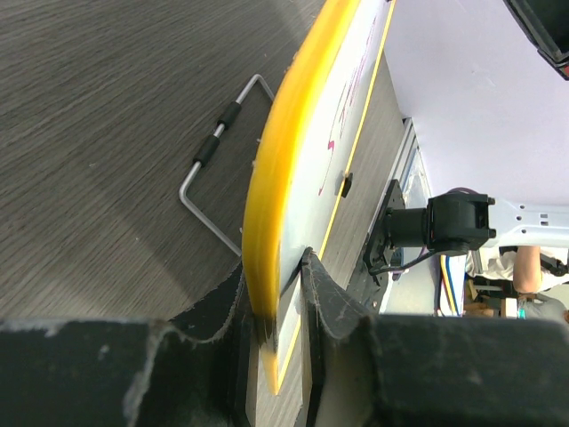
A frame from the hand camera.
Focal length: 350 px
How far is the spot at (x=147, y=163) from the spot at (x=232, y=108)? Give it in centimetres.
9.4 centimetres

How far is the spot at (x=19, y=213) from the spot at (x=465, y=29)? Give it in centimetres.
69.5 centimetres

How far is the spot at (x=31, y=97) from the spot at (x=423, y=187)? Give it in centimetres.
77.3 centimetres

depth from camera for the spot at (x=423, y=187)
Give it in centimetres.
80.3 centimetres

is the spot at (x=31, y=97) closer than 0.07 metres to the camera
no

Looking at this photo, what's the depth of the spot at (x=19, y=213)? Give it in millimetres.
164 millimetres

